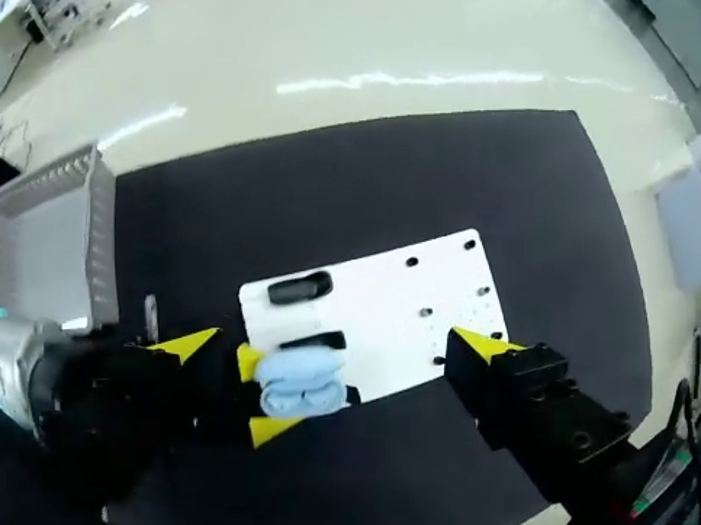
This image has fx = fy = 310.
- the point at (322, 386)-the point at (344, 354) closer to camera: the point at (322, 386)
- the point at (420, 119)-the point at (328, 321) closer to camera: the point at (328, 321)
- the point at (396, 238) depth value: 35.9 cm
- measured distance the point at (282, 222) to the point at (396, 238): 13.5 cm
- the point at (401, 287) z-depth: 34.4 cm
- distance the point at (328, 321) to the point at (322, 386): 16.8 cm
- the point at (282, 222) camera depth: 34.9 cm
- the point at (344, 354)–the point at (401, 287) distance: 9.7 cm
